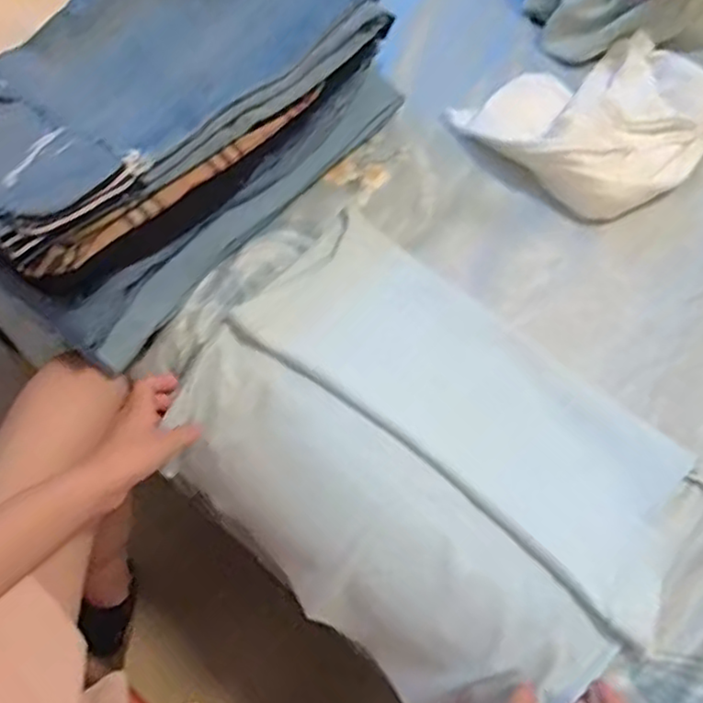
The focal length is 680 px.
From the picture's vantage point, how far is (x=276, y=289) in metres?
0.632

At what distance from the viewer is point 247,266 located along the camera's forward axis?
638 millimetres

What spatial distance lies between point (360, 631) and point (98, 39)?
57.6cm

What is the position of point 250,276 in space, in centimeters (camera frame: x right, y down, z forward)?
(-9.7, -7.3, 63.7)

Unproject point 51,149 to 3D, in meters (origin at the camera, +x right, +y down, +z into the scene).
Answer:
(-0.250, -0.168, 0.527)

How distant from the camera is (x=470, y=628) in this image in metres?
0.567

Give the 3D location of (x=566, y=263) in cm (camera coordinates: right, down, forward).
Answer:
(21.8, -9.2, 72.0)

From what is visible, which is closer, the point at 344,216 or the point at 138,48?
the point at 138,48

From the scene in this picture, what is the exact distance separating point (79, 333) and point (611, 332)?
503mm

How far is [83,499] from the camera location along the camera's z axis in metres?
0.484

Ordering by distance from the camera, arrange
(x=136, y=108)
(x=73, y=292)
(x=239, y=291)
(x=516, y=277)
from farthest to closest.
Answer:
(x=516, y=277) > (x=239, y=291) > (x=136, y=108) > (x=73, y=292)

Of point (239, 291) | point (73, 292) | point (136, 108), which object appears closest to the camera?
point (73, 292)

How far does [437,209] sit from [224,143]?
25.2cm

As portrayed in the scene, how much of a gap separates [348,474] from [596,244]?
0.370 metres

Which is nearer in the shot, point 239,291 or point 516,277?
point 239,291

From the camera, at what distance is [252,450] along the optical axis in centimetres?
59.6

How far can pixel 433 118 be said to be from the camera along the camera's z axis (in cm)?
78.3

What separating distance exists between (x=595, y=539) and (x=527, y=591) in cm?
7.3

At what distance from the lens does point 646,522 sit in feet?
1.939

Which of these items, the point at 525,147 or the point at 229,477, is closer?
the point at 229,477

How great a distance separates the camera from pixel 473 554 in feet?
1.850

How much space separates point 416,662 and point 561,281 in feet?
1.256

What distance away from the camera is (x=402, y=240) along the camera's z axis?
0.695 meters
